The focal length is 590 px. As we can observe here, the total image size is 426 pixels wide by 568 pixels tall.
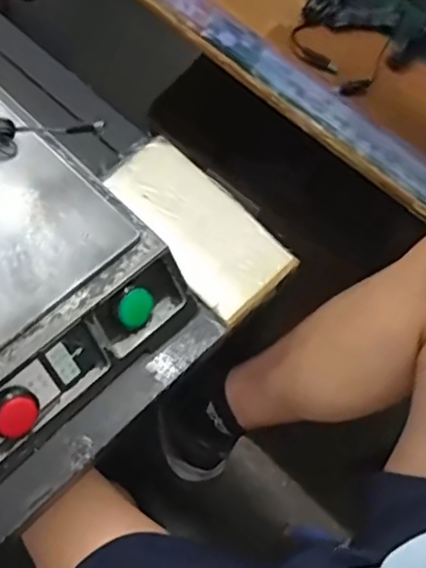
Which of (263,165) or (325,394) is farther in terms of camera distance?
(263,165)

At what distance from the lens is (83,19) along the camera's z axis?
1.57 metres

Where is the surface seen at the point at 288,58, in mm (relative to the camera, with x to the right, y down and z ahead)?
(70, -219, 627)

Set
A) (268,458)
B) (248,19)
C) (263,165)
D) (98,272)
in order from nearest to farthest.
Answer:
(98,272), (248,19), (263,165), (268,458)

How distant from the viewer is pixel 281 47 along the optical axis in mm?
630

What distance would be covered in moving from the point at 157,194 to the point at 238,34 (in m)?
0.17

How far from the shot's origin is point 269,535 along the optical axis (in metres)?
1.04

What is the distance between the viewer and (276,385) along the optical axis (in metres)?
0.62

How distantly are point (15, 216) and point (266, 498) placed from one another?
0.83 meters

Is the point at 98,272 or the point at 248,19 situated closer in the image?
the point at 98,272

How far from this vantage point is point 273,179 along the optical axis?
34.61 inches

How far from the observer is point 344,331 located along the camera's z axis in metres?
0.56

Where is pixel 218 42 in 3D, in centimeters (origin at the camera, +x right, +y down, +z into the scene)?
(0.2, -23.5, 62.3)

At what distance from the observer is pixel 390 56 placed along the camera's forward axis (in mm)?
631

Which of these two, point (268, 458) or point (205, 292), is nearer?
point (205, 292)

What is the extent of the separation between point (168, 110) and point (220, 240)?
1.199ft

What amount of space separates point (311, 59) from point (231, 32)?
8.3cm

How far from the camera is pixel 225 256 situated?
607mm

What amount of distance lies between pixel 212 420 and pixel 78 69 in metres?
1.27

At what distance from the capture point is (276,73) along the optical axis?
0.61m

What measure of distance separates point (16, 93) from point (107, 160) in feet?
0.47

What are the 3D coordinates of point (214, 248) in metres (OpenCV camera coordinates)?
(-0.001, -0.034, 0.610)

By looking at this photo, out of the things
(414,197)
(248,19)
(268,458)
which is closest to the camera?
(414,197)
